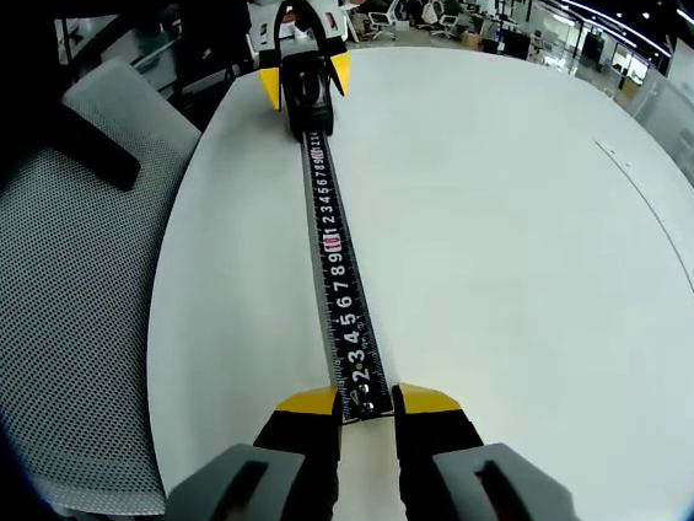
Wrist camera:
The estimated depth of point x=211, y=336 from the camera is 14.9 centimetres.
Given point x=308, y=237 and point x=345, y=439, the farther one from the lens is point x=308, y=237.
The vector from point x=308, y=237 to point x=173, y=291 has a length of 11.7 centimetres.
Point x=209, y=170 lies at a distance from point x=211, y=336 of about 18.9 centimetres.
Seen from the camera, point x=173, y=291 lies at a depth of 17.1 centimetres.
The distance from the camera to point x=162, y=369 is 13.9 centimetres.
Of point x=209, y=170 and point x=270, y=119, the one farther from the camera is point x=270, y=119.
